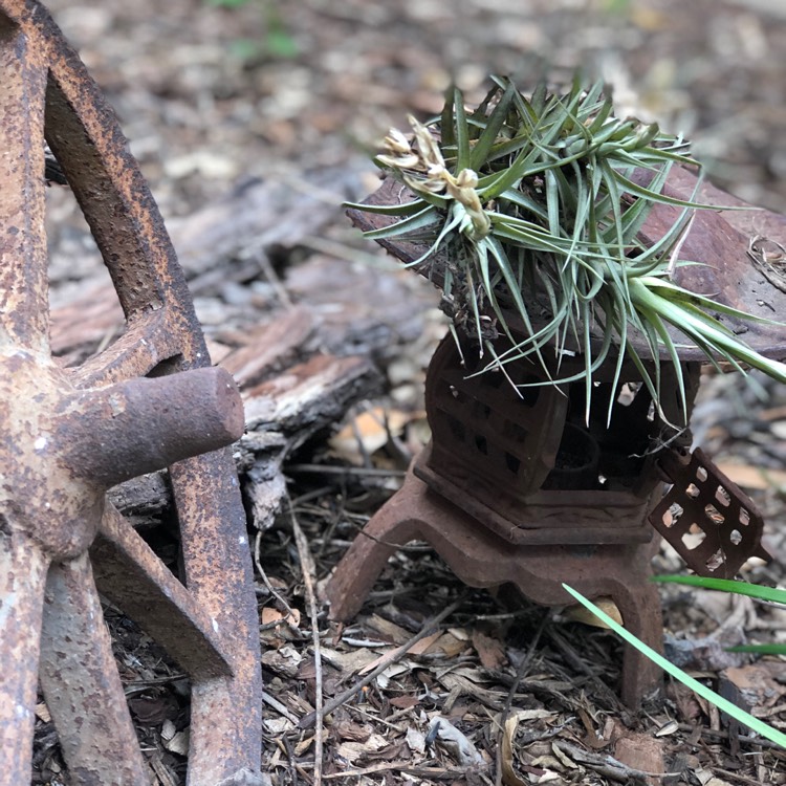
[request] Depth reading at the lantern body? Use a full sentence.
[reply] The lantern body appears at a camera distance of 73.6 cm.
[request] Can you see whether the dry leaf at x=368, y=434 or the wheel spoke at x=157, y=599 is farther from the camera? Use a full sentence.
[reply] Of the dry leaf at x=368, y=434 and the wheel spoke at x=157, y=599, the more distant from the viewpoint is the dry leaf.
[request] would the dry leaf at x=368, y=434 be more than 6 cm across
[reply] no
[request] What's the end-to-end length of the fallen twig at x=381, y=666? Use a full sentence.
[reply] The longest visible dimension of the fallen twig at x=381, y=666 is 10.7 cm.
